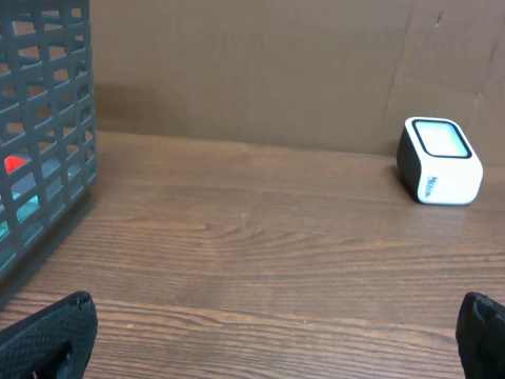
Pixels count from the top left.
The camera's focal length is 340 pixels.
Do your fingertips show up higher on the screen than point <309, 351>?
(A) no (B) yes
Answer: (B)
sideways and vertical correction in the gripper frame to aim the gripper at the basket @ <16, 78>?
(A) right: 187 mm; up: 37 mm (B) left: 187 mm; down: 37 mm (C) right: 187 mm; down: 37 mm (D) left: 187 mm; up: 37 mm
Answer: (D)
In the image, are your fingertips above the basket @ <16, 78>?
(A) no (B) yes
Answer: (A)
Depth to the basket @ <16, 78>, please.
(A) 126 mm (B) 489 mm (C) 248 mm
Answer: (C)
